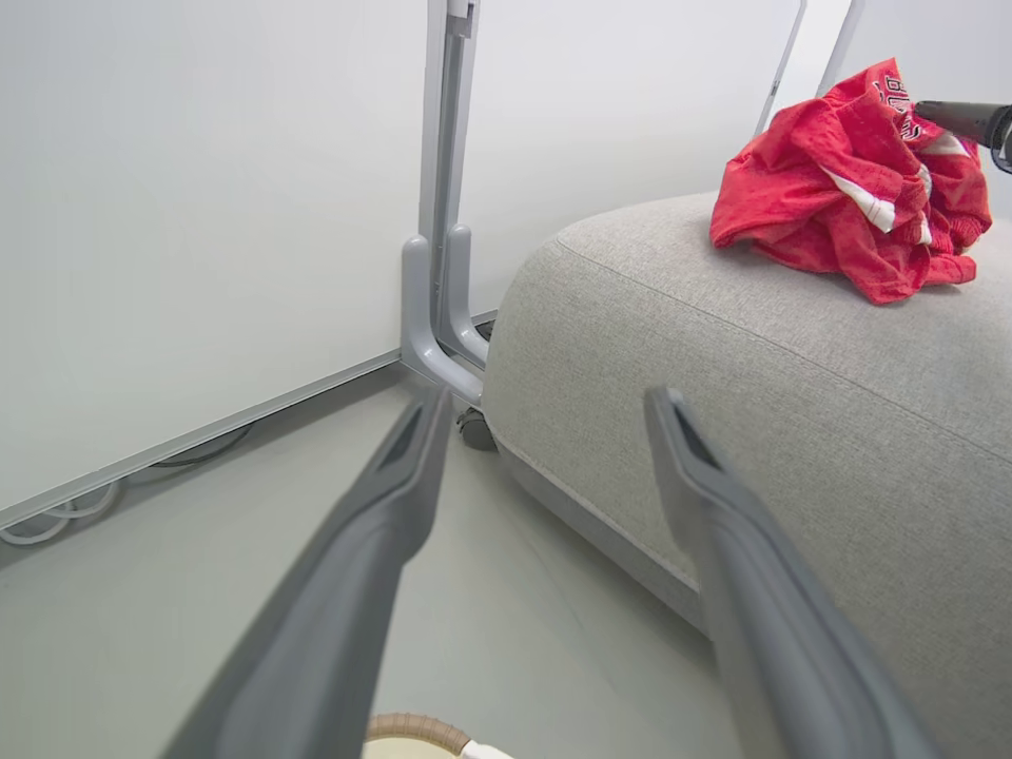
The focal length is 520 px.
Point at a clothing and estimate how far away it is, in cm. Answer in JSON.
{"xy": [839, 190], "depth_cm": 37.4}
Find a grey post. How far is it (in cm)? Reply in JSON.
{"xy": [444, 212], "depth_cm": 68.6}
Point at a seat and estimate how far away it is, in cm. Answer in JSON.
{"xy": [839, 443], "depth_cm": 32.9}
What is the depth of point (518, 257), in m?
0.861
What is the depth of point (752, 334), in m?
0.369
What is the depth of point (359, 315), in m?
0.644
